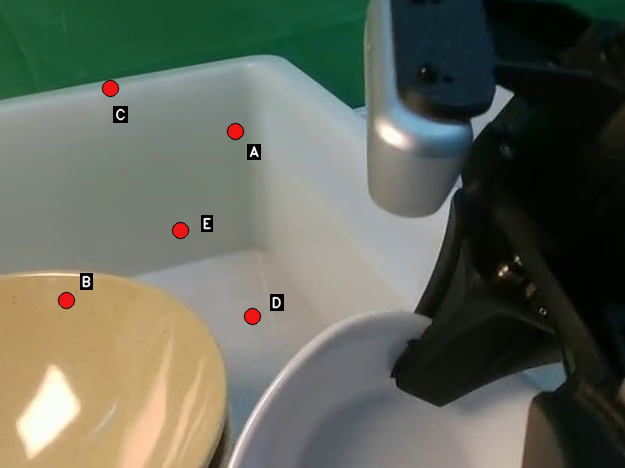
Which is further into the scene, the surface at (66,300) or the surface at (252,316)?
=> the surface at (252,316)
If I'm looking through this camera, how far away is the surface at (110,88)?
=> approx. 63.6 centimetres
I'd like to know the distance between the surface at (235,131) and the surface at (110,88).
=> approx. 9.7 centimetres
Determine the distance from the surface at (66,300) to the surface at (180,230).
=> approx. 24.6 centimetres
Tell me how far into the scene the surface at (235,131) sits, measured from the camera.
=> approx. 66.6 centimetres
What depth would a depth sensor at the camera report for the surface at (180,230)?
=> approx. 68.2 centimetres
